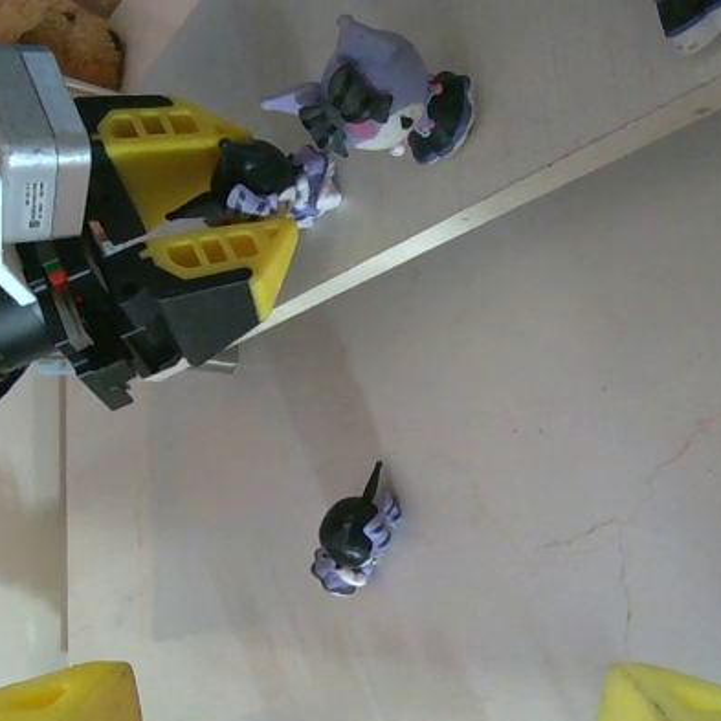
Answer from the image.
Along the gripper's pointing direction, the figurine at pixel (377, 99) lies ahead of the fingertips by 0.173 metres.
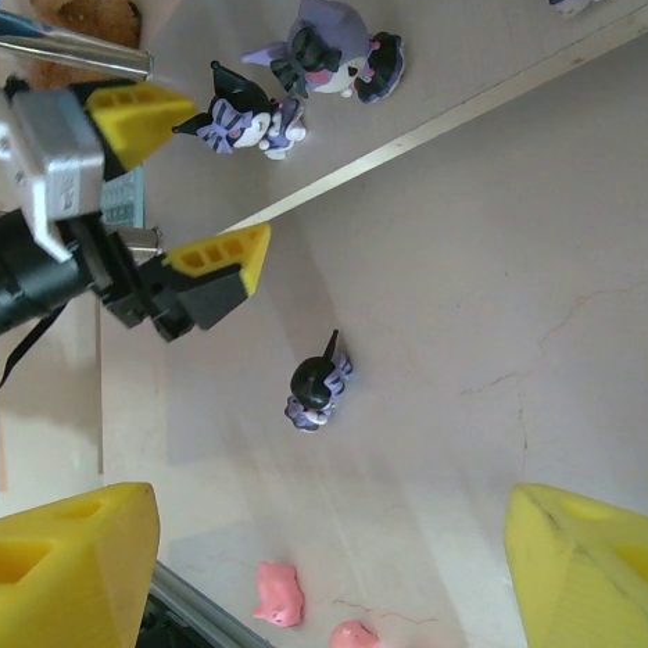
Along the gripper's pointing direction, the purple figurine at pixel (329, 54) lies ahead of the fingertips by 0.170 metres.
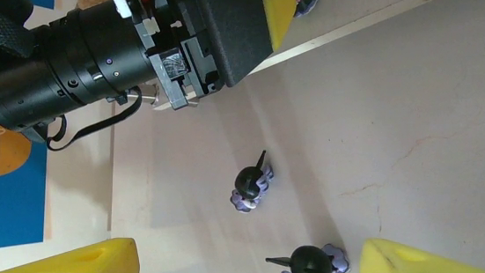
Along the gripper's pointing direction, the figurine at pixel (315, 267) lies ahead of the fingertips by 0.128 metres.
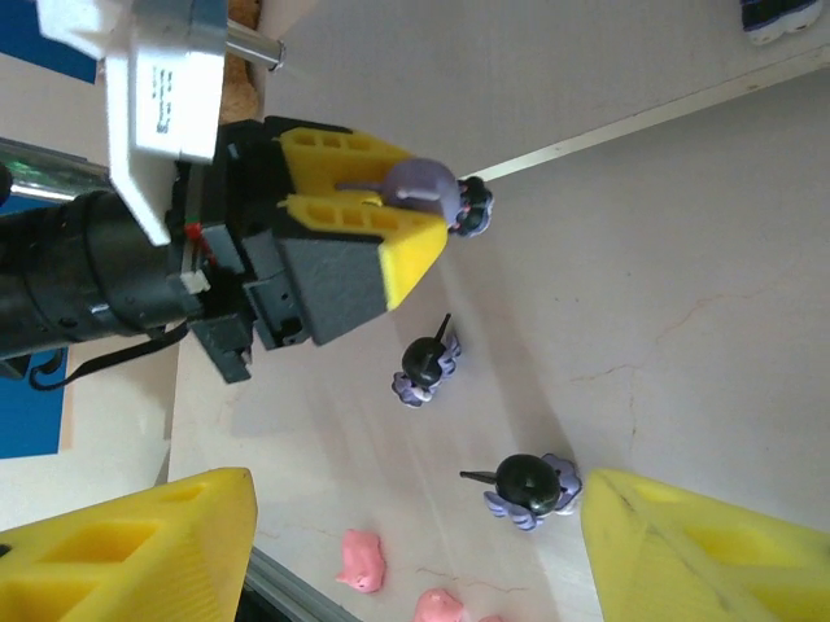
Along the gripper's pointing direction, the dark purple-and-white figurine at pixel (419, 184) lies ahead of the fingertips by 0.138 metres.
